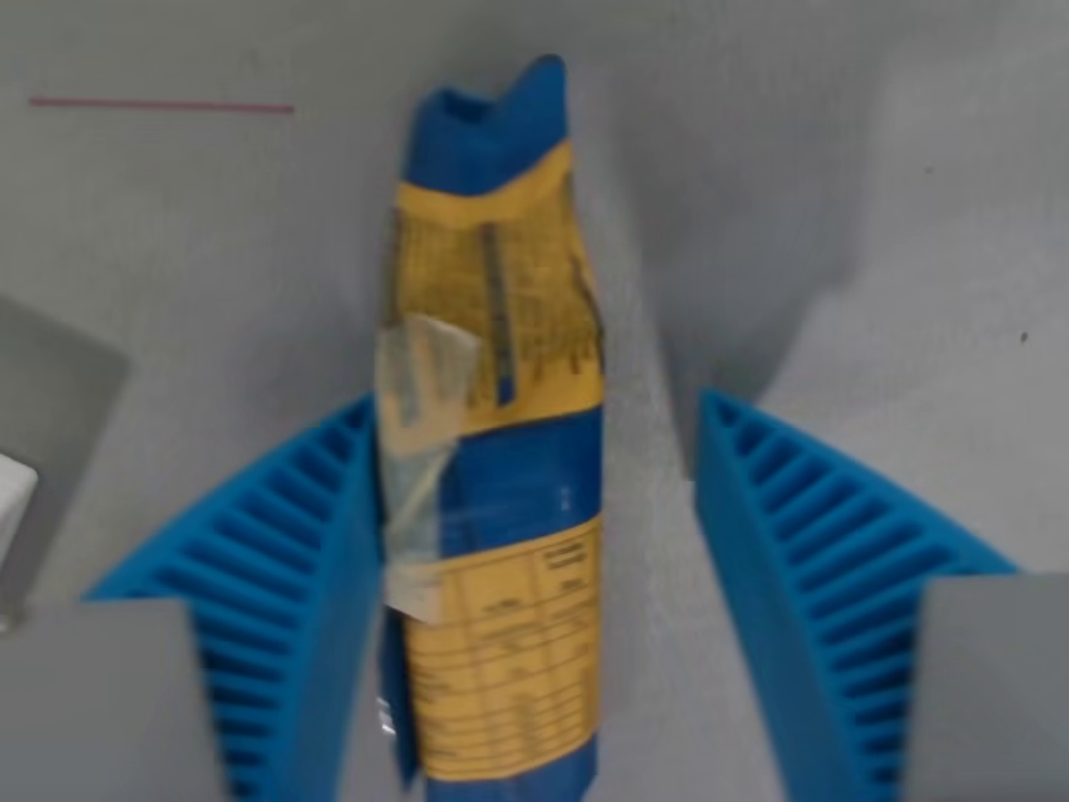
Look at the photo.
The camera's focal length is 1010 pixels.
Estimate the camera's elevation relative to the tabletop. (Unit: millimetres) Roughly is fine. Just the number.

182

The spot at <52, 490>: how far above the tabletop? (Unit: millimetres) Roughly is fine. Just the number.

0

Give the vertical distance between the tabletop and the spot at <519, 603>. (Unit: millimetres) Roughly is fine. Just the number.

28

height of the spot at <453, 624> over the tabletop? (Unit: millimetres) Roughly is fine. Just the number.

29

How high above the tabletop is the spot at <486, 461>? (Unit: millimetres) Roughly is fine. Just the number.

26

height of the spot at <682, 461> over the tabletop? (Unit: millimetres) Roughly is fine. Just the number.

0

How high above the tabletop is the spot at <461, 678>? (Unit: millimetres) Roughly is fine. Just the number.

30

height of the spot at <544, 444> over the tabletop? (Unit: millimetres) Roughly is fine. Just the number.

24

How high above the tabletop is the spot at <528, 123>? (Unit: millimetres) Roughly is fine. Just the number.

26

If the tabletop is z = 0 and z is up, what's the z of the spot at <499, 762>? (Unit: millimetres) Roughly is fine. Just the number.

32

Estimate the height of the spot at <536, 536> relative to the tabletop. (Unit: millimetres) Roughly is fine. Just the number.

27

